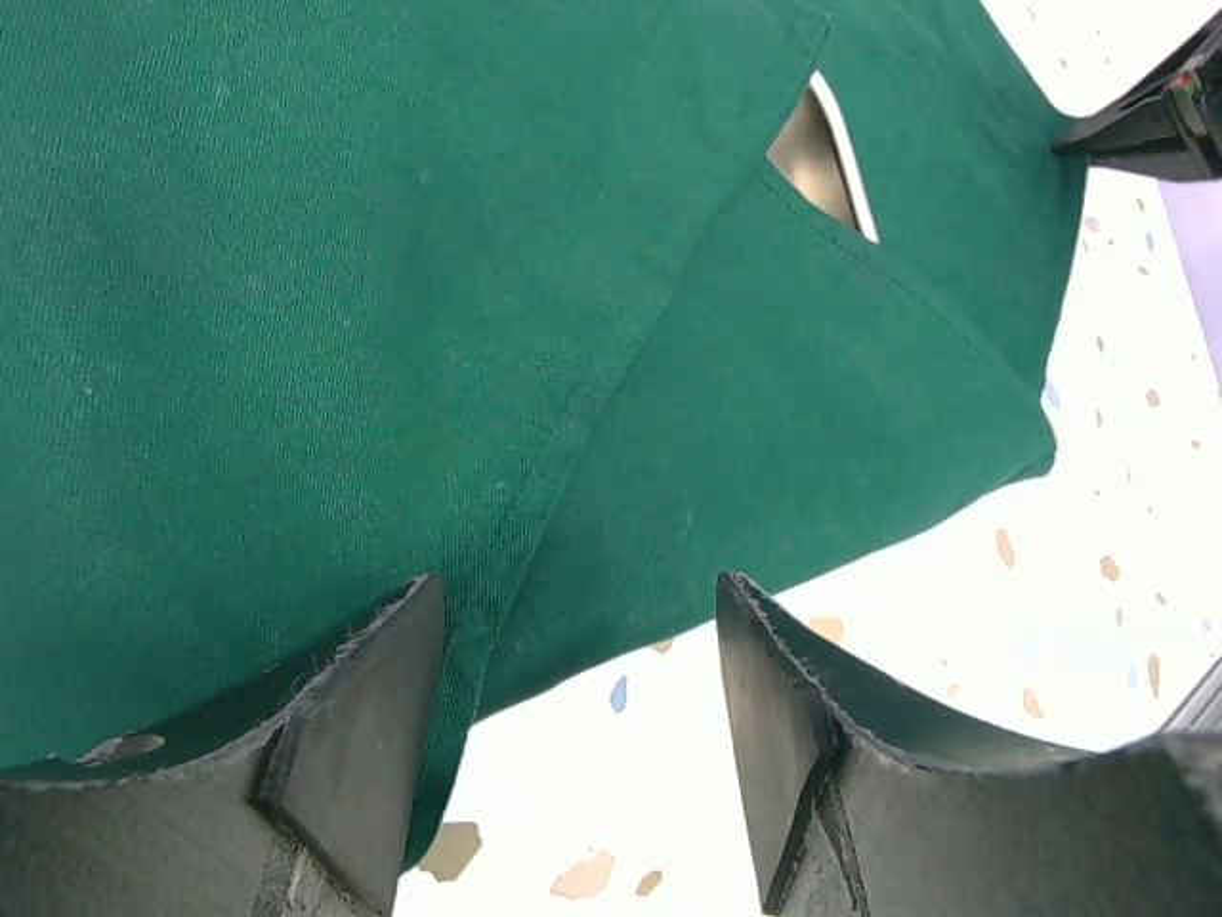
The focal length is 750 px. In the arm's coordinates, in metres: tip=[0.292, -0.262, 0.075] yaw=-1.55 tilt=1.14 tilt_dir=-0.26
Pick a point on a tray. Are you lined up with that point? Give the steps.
Tray: pixel (821, 153)
Spot straight below the gripper: (522, 593)
Error right in the image ≈ 0.102 m
Error up in the image ≈ 0.150 m
Image right, in the arm's axes = (cos(yaw), sin(yaw)) = (cos(-1.55), sin(-1.55)) = (0.021, -1.000)
Image up, in the arm's axes = (-sin(yaw), cos(yaw)) = (1.000, 0.021)
Move = error right × image right + error up × image up = 0.102 × (0.021, -1.000) + 0.150 × (1.000, 0.021) = (0.152, -0.099) m
Goal = tip + move = (0.292, -0.262) + (0.152, -0.099) = (0.444, -0.361) m
Distance to move = √(0.152² + (-0.099)²) = 0.181 m
Lined up (within 0.02 m)? 0.181 ≥ 0.02, so no
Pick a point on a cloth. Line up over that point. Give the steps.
Cloth: pixel (382, 287)
Spot straight below the gripper: (522, 593)
Error right in the image ≈ -0.039 m
Error up in the image ≈ 0.062 m
Image right, in the arm's axes = (cos(yaw), sin(yaw)) = (cos(-1.55), sin(-1.55)) = (0.021, -1.000)
Image up, in the arm's axes = (-sin(yaw), cos(yaw)) = (1.000, 0.021)
Move = error right × image right + error up × image up = -0.039 × (0.021, -1.000) + 0.062 × (1.000, 0.021) = (0.061, 0.040) m
Goal = tip + move = (0.292, -0.262) + (0.061, 0.040) = (0.353, -0.222) m
Distance to move = √(0.061² + 0.040²) = 0.073 m
Lined up already (within 0.02 m)? 0.073 ≥ 0.02, so no
